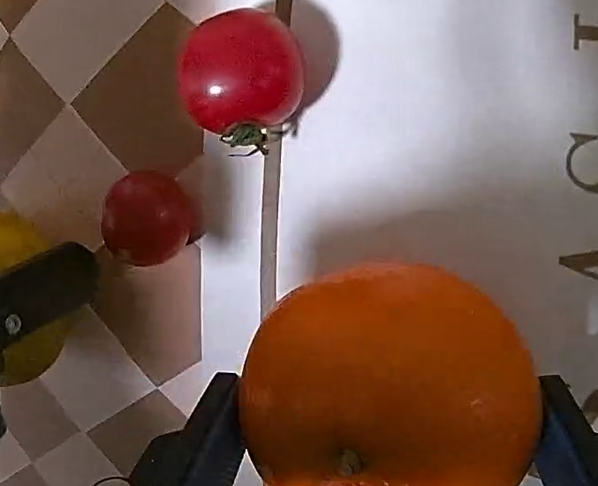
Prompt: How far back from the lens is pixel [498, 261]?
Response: 12.3 centimetres

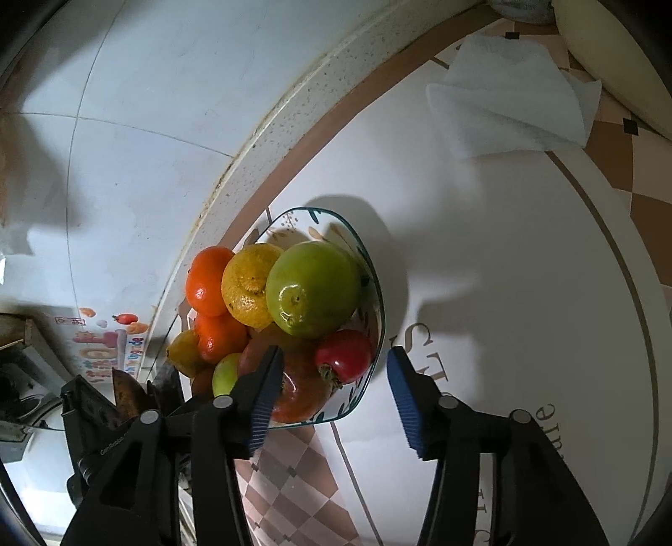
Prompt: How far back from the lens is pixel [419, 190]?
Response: 15.6 centimetres

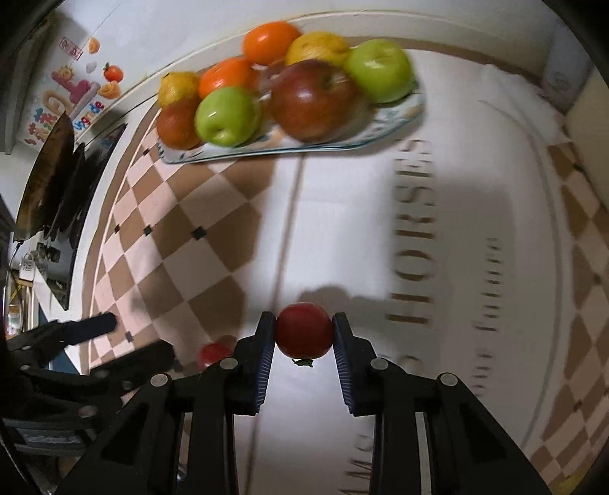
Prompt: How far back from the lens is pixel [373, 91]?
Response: 13.3 centimetres

